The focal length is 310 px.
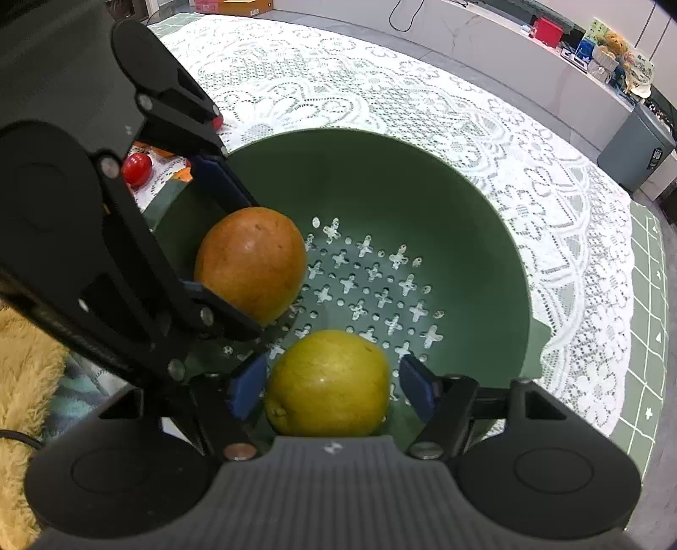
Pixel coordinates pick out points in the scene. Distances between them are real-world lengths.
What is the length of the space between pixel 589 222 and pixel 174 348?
15.97 inches

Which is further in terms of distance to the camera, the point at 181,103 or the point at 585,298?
the point at 585,298

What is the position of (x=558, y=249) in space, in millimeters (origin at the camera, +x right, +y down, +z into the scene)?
(222, -35, 255)

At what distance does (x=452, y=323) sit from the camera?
19.8 centimetres

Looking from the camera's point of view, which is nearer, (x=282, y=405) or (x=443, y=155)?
(x=282, y=405)

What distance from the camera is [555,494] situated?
0.119ft

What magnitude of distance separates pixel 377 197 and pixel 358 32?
5.452 ft

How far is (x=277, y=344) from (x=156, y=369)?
0.128 m

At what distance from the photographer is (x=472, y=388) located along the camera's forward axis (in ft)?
0.283

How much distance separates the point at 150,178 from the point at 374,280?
236mm

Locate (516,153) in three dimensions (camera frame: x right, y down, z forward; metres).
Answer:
(0.217, -0.156, 0.309)

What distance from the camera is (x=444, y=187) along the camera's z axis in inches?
7.04

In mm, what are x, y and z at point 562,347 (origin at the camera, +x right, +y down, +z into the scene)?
(193, 53, 213)

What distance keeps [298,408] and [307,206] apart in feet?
0.480

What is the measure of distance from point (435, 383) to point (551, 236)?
0.258 meters

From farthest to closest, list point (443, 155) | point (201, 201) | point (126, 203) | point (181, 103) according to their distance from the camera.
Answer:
point (443, 155) → point (201, 201) → point (181, 103) → point (126, 203)

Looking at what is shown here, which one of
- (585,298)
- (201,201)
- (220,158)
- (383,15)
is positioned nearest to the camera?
(220,158)

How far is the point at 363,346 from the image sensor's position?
14.5 centimetres

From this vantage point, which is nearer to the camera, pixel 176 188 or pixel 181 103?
pixel 181 103

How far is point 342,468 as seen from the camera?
0.050m

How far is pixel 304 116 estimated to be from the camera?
30.6 cm

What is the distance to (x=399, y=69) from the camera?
0.370m

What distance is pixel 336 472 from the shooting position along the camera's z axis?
0.160 ft
